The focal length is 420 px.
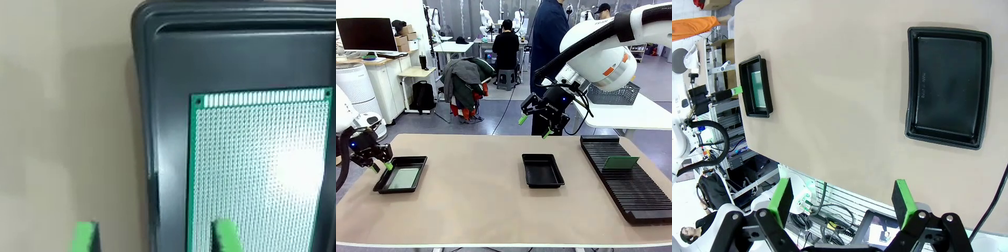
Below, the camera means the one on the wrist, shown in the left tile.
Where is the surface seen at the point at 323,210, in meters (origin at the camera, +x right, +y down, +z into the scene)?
(0.092, 0.050, 0.234)

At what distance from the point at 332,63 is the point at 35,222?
0.553ft

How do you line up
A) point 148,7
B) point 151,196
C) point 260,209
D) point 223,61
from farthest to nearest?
1. point 260,209
2. point 223,61
3. point 151,196
4. point 148,7

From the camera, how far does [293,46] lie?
19.7 cm

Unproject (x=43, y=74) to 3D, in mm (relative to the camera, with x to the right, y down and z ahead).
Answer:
(-52, -22, 171)

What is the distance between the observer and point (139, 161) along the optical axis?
0.640 ft

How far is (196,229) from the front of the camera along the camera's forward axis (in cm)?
21.3

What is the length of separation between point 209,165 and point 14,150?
0.09 meters

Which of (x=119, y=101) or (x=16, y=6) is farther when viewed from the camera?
(x=119, y=101)

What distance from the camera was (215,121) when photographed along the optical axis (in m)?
0.20

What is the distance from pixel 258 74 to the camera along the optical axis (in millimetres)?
197

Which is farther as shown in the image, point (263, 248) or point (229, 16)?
point (263, 248)

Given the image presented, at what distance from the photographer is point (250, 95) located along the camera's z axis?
198 millimetres

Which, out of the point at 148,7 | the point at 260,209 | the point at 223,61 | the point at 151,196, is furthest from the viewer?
the point at 260,209

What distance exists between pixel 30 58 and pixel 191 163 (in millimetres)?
89

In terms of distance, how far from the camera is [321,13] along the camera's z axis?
0.545ft

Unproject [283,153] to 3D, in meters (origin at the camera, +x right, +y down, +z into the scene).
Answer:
(0.060, 0.014, 0.214)

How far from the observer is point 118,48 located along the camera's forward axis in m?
0.18

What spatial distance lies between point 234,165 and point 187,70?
5.5 centimetres

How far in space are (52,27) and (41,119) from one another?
0.04 metres

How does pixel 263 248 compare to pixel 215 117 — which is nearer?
pixel 215 117

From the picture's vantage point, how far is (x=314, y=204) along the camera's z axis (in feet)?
0.76

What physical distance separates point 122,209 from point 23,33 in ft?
0.31
